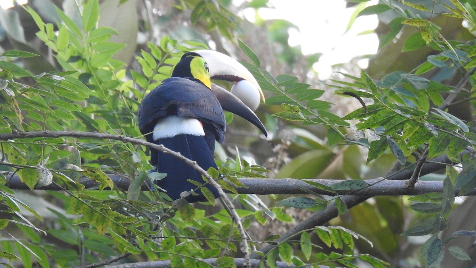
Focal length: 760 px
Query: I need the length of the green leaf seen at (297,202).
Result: 0.3 ft
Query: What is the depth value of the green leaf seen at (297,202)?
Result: 5.3 ft
